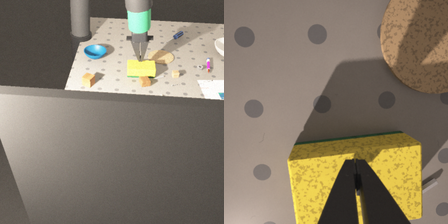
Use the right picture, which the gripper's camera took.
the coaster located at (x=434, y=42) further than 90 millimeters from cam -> Yes.
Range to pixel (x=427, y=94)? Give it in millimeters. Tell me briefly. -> The camera sees pixel (x=427, y=94) at a depth of 160 millimeters.
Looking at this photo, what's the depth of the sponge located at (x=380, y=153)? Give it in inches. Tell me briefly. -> The sponge located at (x=380, y=153) has a depth from the camera of 5.1 inches.
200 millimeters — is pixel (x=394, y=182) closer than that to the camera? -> Yes.
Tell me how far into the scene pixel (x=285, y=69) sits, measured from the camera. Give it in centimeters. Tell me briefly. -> The camera sees pixel (x=285, y=69) at a depth of 14.7 centimeters.
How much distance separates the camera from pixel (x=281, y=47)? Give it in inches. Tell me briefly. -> Along the camera's viewing axis, pixel (x=281, y=47) is 5.7 inches out.
